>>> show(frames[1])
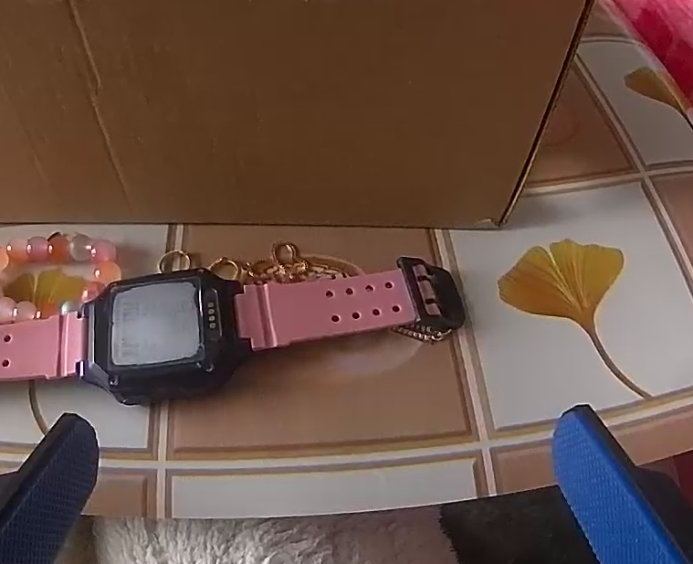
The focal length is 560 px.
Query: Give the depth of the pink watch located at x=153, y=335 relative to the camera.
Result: 166 millimetres
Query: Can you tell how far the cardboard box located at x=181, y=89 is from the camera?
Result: 150 millimetres
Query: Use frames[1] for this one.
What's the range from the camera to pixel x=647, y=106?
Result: 236 millimetres
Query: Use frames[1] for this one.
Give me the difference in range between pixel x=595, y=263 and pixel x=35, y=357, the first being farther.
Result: 28 millimetres
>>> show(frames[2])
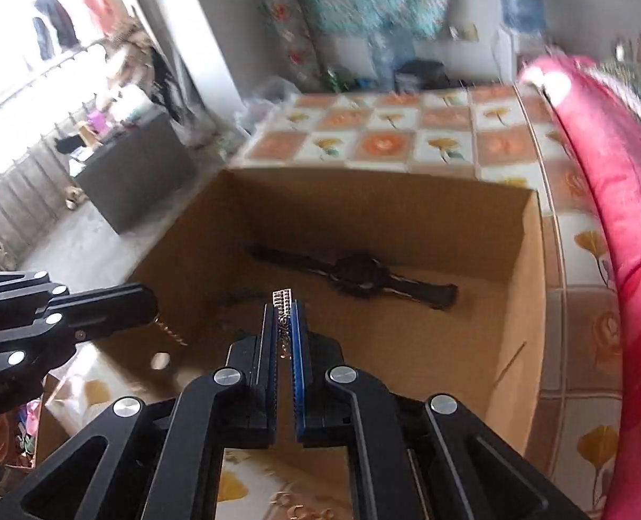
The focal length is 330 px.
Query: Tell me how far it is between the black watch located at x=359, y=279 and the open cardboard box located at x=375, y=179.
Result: 98 millimetres
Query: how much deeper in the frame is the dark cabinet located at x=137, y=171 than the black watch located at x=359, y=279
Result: 1027 millimetres
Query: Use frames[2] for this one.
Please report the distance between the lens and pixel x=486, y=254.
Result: 257 millimetres
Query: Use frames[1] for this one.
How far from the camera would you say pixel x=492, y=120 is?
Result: 168 millimetres
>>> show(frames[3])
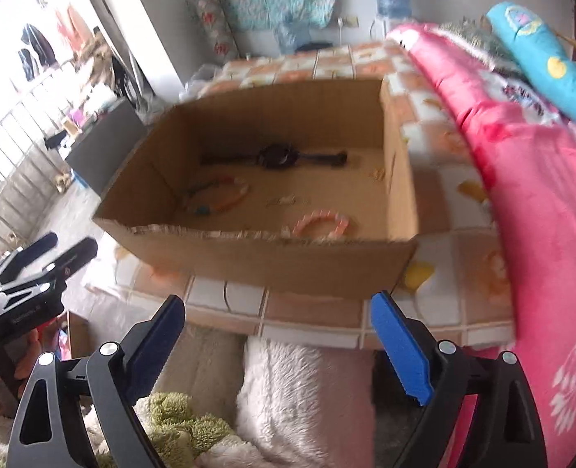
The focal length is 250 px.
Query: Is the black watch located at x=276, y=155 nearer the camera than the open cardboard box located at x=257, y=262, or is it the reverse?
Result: The open cardboard box
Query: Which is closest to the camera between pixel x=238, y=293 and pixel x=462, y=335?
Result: Pixel x=462, y=335
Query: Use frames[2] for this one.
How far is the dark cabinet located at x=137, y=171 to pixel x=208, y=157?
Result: 446 millimetres
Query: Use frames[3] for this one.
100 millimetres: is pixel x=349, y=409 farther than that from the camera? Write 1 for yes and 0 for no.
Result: 1
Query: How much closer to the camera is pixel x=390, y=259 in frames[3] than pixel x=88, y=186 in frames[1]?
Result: 28 millimetres
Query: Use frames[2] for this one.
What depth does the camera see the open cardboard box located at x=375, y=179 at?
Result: 255 millimetres
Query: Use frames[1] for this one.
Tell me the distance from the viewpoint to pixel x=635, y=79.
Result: 247 millimetres
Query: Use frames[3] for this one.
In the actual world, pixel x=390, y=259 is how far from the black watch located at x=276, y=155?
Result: 246 millimetres
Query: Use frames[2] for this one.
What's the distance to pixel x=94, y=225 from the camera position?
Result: 1551 millimetres
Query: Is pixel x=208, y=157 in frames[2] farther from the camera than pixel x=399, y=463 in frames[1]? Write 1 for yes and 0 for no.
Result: 1
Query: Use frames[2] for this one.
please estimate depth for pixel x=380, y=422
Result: 67 millimetres
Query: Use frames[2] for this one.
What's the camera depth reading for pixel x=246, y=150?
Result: 569 millimetres
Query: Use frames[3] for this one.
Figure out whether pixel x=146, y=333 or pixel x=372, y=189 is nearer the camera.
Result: Pixel x=146, y=333
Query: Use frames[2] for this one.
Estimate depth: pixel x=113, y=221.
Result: 1356 millimetres
